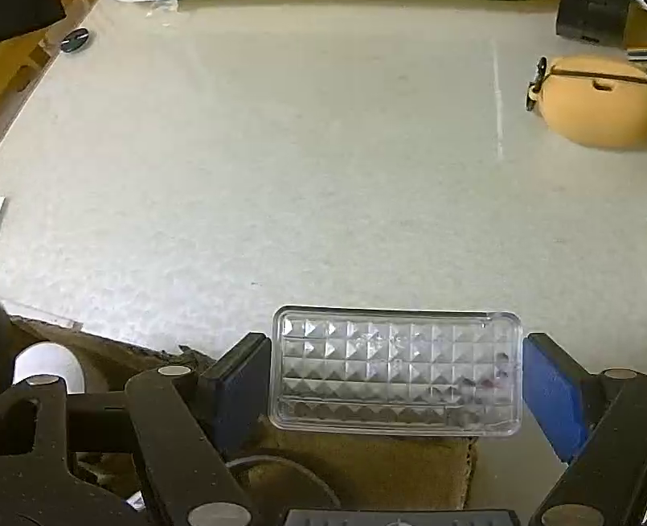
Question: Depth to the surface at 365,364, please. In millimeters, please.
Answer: 133

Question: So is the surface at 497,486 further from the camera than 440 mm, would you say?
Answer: No.

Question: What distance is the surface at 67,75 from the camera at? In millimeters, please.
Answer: 480

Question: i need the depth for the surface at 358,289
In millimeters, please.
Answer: 318

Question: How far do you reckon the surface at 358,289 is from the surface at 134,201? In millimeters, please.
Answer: 169

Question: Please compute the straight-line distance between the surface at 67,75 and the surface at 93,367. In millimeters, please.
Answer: 321

